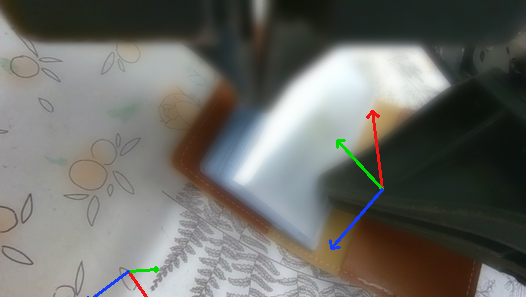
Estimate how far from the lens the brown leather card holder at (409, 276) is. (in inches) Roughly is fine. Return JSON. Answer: {"value_in": 6}
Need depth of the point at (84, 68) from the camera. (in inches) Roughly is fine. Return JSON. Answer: {"value_in": 5}
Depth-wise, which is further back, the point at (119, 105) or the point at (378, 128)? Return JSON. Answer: {"value": "point at (378, 128)"}
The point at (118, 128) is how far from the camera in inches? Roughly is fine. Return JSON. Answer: {"value_in": 5}
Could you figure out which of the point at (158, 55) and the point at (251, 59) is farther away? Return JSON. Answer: {"value": "point at (158, 55)"}
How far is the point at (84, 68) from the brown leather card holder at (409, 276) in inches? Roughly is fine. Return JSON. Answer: {"value_in": 6}
